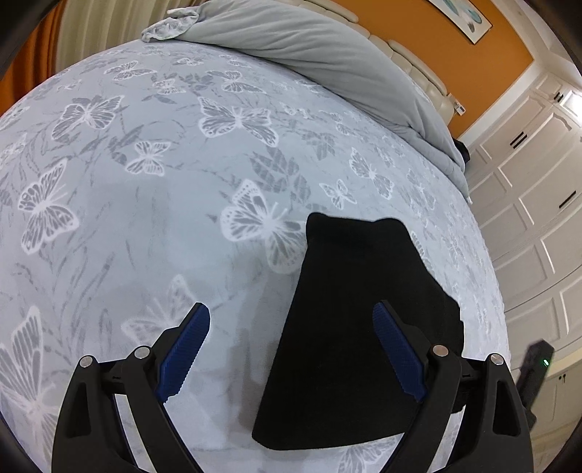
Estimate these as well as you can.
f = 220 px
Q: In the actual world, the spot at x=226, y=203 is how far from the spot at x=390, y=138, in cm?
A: Roughly 74.6cm.
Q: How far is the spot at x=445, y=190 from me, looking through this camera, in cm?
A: Estimated at 78.8cm.
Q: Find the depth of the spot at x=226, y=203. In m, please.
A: 0.236m or so.
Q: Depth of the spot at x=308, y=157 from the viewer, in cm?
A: It's about 35.7cm away.
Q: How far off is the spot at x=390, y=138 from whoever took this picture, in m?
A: 0.722m, roughly.
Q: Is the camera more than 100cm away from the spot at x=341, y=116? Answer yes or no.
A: No.
